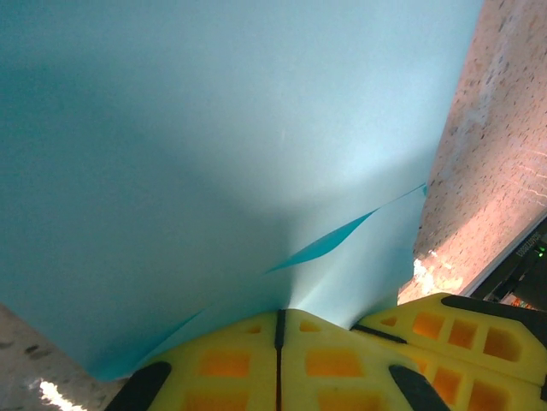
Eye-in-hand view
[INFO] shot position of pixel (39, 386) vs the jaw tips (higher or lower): Lower.
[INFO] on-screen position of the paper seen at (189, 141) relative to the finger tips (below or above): Above.
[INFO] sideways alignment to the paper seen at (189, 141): Left by 1.3 centimetres.
